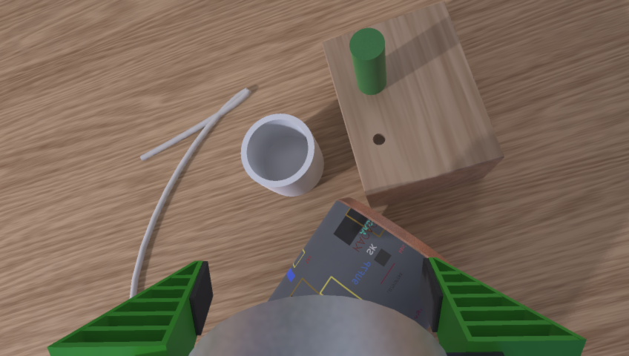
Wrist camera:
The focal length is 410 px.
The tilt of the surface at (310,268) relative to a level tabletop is 41°.
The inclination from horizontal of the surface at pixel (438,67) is 0°.
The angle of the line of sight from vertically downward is 16°.
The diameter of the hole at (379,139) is 0.6 cm.
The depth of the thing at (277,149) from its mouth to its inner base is 3.2 cm.
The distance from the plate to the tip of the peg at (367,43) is 3.9 cm.
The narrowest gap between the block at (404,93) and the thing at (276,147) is 2.0 cm.
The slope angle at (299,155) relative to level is 0°.
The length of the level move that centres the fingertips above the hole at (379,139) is 7.4 cm.
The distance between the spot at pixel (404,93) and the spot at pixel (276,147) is 9.5 cm.
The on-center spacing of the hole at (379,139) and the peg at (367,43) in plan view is 3.3 cm.
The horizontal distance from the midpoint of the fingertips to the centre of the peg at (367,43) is 10.4 cm.
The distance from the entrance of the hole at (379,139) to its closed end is 0.7 cm.
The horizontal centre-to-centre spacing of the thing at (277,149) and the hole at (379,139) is 5.9 cm.
